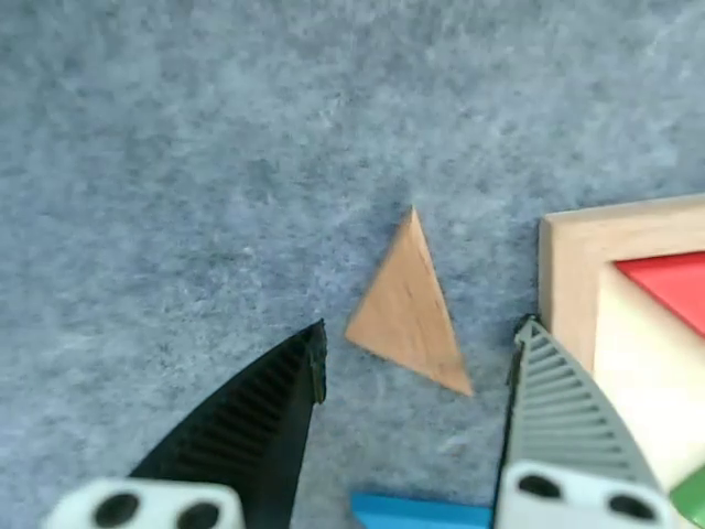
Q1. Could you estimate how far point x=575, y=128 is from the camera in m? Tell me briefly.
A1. Roughly 0.104 metres.

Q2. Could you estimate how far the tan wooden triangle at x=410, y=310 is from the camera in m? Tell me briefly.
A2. Roughly 0.111 metres.

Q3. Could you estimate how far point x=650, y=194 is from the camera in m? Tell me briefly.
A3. Roughly 0.109 metres.

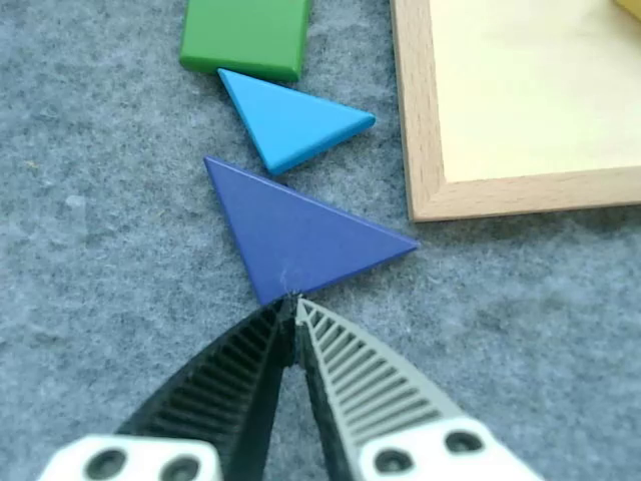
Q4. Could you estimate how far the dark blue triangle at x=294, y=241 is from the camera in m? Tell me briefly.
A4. Roughly 0.124 metres.

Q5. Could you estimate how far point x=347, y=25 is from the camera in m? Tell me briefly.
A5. Roughly 0.135 metres.

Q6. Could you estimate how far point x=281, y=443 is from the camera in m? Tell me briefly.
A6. Roughly 0.130 metres.

